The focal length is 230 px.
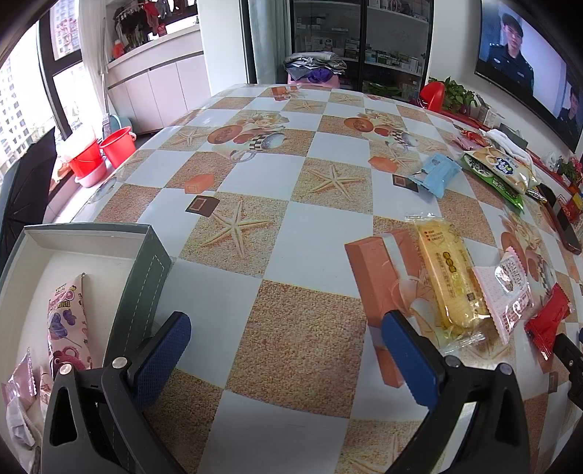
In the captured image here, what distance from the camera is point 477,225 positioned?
0.498 feet

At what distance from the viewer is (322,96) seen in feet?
1.120

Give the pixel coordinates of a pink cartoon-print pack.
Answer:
[66, 321]

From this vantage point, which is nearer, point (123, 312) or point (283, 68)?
point (123, 312)

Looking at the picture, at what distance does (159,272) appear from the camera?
11.6 centimetres

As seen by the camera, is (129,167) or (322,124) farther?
(322,124)

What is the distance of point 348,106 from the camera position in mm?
314

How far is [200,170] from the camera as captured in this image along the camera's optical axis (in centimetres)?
19.7

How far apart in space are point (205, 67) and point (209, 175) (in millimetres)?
1455

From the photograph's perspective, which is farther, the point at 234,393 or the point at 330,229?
the point at 330,229

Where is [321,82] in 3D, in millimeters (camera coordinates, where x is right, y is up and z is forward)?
(163, 827, 994)

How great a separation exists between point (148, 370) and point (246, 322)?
59 mm

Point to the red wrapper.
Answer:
[548,321]

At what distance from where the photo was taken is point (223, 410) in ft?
0.261

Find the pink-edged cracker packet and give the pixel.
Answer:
[509,289]

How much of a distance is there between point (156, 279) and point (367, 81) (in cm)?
167.1

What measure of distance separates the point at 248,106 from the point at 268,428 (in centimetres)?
37.9

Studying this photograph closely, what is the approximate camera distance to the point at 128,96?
1.257m

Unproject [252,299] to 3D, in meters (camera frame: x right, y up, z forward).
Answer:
(-0.021, -0.034, 0.118)

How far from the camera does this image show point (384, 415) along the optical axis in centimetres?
7.6
